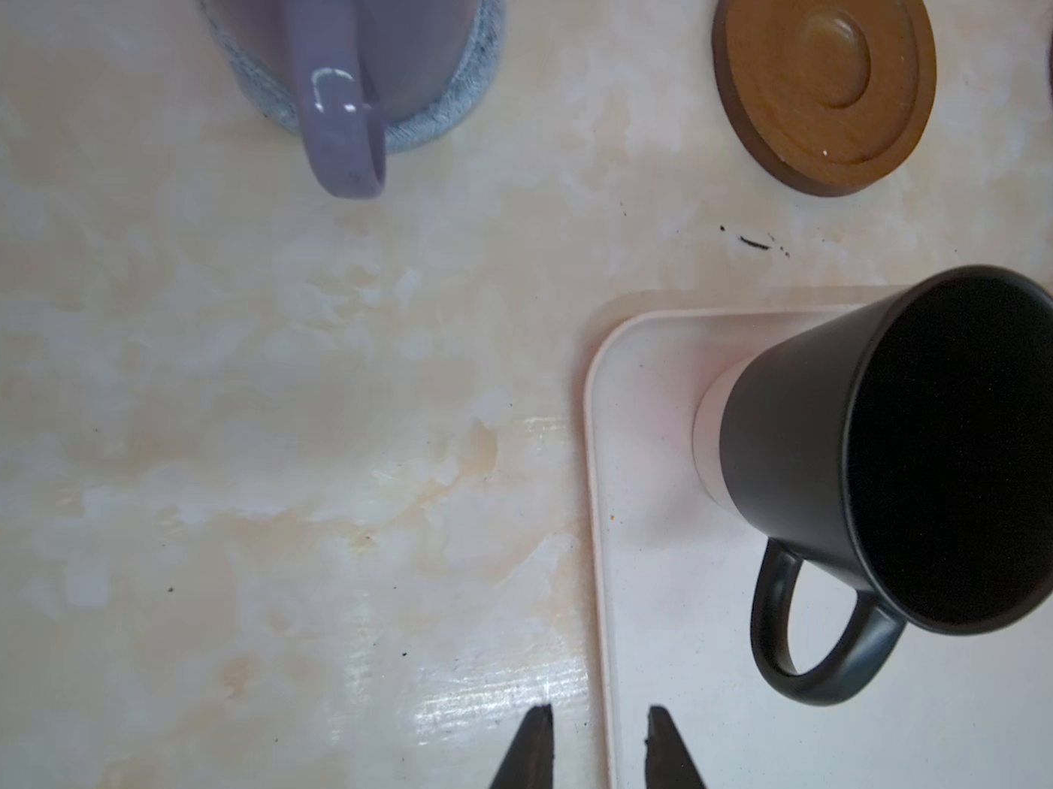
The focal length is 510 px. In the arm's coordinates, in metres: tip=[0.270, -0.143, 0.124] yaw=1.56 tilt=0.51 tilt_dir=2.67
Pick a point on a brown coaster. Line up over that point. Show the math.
Brown coaster: pixel (821, 67)
Spot straight below the gripper: (524, 570)
Error right in the picture ≈ 0.134 m
Error up in the picture ≈ 0.207 m
Picture right, in the arm's axes = (cos(yaw), sin(yaw)) = (cos(1.56), sin(1.56)) = (0.011, 1.000)
Picture up, in the arm's axes = (-sin(yaw), cos(yaw)) = (-1.000, 0.011)
Move = error right × picture right + error up × picture up = 0.134 × (0.011, 1.000) + 0.207 × (-1.000, 0.011) = (-0.206, 0.136) m
Goal = tip + move = (0.270, -0.143) + (-0.206, 0.136) = (0.064, -0.007) m
Length of the move = √((-0.206)² + 0.136²) = 0.247 m
Already lined up (within 0.02 m)? 0.247 ≥ 0.02, so no
